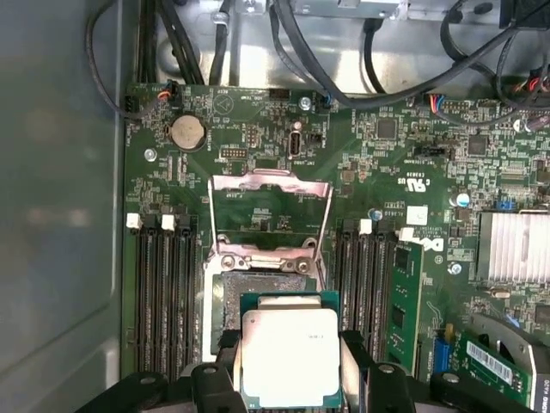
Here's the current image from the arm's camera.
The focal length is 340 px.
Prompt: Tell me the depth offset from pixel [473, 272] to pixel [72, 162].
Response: -5.5 centimetres

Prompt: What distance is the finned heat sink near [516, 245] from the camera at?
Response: 20.7 centimetres

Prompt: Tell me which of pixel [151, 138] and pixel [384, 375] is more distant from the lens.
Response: Pixel [151, 138]

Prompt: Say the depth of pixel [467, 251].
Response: 21.6 centimetres

